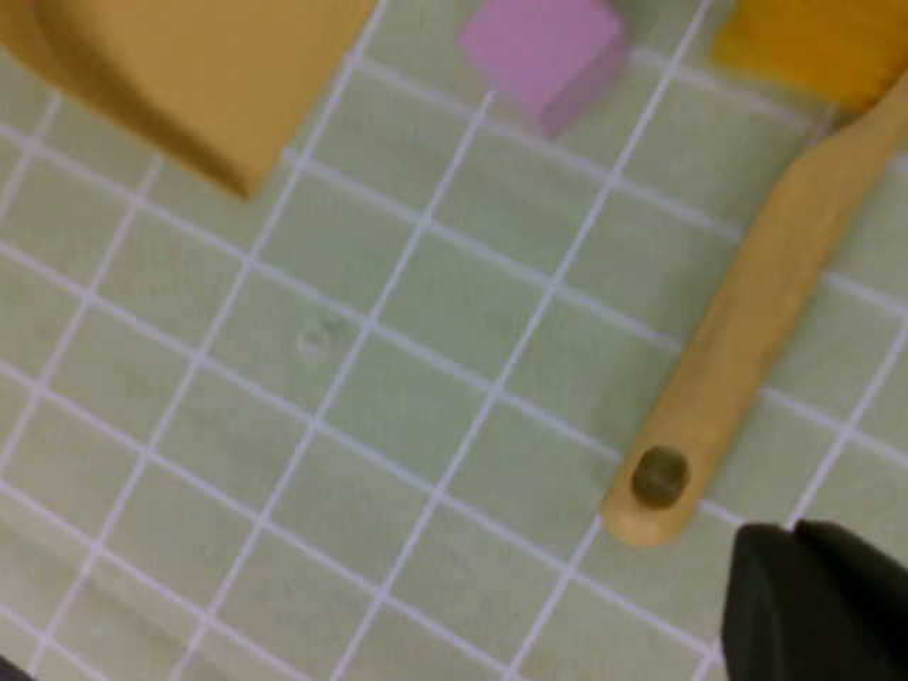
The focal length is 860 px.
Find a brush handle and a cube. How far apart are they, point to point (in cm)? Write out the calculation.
Brush handle: at (660, 490), depth ≈ 27.1 cm
Cube: at (542, 53), depth ≈ 27.4 cm
Gap across the image ≈ 14.3 cm
Depth gap = 27.4 - 27.1 = 0.3 cm
Total distance = √(gap across the image² + depth gap²) = √(14.3² + 0.3²) = 14.3 cm
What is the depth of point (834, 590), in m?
0.096
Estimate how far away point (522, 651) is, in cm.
27.7
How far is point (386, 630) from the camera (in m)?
0.284
